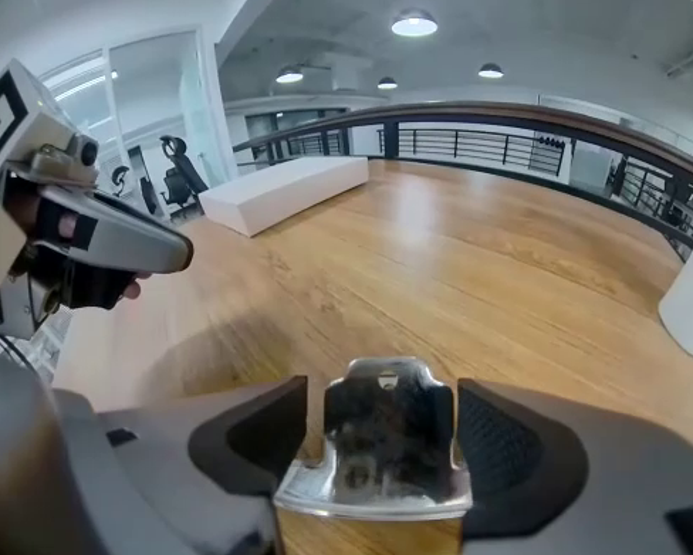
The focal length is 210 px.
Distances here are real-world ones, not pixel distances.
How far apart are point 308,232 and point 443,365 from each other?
0.266 meters

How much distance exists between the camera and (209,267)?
0.918ft

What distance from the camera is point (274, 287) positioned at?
23.2 centimetres

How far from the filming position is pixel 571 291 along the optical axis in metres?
0.161

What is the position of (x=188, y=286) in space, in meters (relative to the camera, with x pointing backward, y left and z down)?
(-0.253, 0.207, 0.011)

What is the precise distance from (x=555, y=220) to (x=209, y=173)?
10.486 ft

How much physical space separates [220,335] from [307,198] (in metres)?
0.292

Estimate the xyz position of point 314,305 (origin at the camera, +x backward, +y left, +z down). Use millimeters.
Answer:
(-205, 31, 27)

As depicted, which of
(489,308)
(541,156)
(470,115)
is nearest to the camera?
(489,308)

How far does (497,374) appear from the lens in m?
0.125

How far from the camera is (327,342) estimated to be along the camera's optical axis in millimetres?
171

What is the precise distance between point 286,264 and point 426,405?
0.223 metres

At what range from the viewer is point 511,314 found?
0.160 meters

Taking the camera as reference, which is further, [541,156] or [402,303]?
[541,156]

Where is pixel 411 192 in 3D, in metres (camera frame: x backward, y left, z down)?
(-0.437, -0.139, -0.189)

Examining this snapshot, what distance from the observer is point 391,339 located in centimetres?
16.5

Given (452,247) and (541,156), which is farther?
(541,156)

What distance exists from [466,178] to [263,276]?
57.8 centimetres

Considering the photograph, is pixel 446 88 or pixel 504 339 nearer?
pixel 504 339

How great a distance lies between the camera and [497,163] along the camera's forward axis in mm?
4709

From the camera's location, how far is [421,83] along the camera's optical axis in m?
4.575

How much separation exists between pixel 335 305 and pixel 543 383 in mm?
185

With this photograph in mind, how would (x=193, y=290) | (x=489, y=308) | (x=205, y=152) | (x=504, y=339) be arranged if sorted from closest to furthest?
(x=504, y=339) → (x=489, y=308) → (x=193, y=290) → (x=205, y=152)
